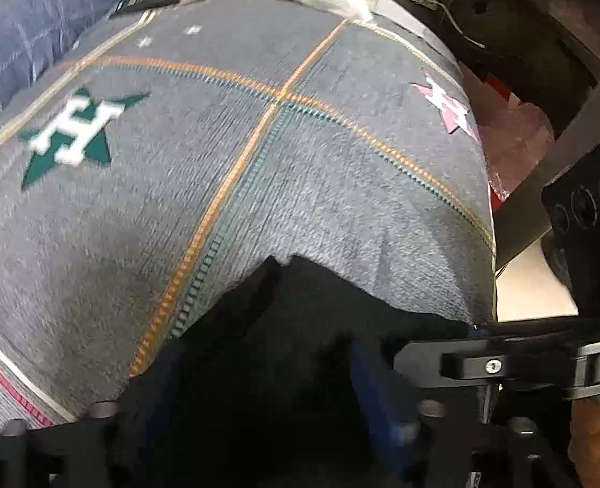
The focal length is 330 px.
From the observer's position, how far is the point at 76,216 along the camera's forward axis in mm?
148

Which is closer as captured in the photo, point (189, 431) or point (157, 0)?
point (189, 431)

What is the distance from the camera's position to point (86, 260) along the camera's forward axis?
0.138 metres

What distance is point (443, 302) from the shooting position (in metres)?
0.180

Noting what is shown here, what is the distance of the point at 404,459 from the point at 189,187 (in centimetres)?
15.7

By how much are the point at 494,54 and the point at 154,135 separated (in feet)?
2.315

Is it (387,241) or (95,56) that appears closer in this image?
(387,241)

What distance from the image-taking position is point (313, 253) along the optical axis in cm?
16.7

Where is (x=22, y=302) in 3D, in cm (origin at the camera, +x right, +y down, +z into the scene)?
(-13.7, 2.8, 12.0)

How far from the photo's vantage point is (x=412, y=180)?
0.216m

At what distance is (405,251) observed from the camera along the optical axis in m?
0.185

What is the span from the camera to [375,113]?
0.240m

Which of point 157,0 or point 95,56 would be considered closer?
point 95,56

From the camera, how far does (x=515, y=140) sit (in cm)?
56.0

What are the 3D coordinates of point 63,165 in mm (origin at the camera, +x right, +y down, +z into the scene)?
(-145, -51, 163)

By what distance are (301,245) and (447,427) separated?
11.5 centimetres

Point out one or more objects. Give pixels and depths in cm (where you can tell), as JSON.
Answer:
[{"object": "black pants", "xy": [283, 389]}, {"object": "grey patterned bedspread", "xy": [229, 174], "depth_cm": 17.8}]

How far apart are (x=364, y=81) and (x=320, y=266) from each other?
18.7 cm
